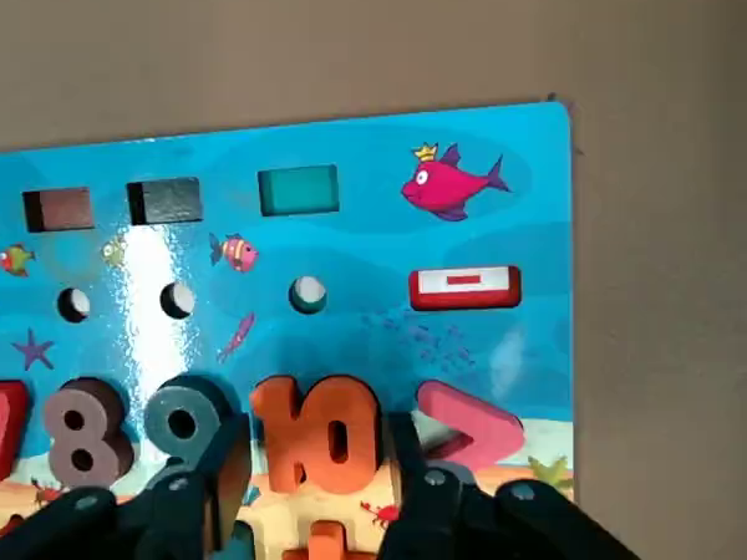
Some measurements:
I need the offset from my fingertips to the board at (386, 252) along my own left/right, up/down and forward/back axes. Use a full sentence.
In gripper coordinates, the offset from the fingertips to the board is 2.0 cm to the right, 5.9 cm up and 0.0 cm forward.
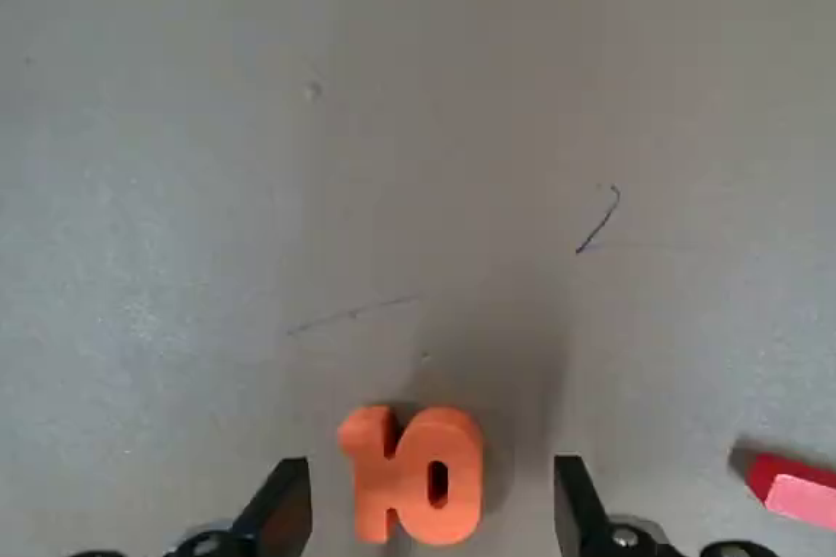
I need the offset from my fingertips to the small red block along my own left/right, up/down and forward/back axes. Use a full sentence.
In gripper coordinates, the offset from the fingertips to the small red block is 10.3 cm to the right, 0.3 cm down and 0.7 cm back.
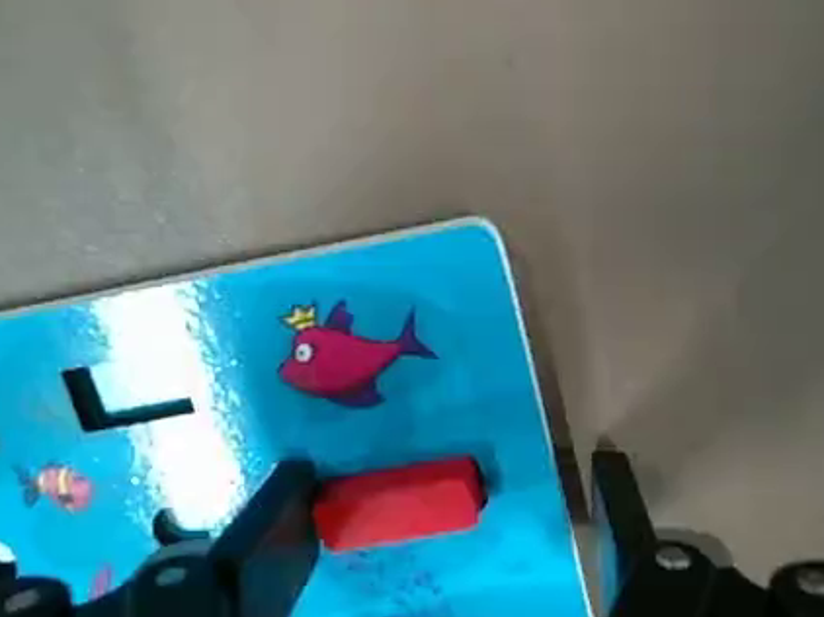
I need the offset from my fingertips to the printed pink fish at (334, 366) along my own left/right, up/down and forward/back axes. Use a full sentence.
In gripper coordinates, the offset from the fingertips to the printed pink fish at (334, 366) is 2.4 cm to the left, 2.6 cm up and 0.5 cm back.
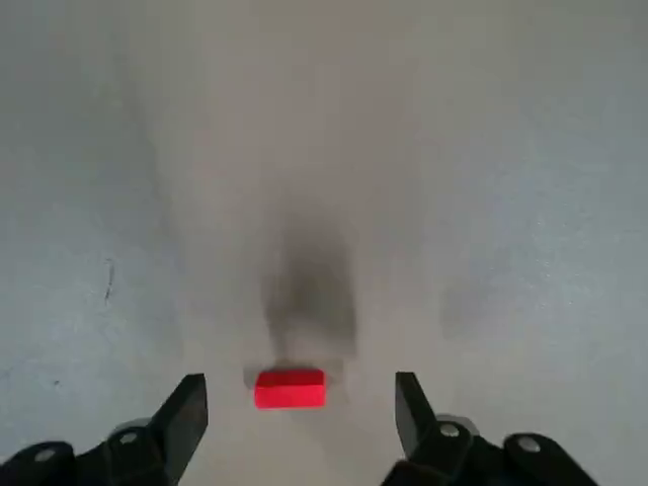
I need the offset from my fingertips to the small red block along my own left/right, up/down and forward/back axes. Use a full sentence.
In gripper coordinates, the offset from the fingertips to the small red block is 1.2 cm to the left, 1.2 cm down and 1.7 cm forward.
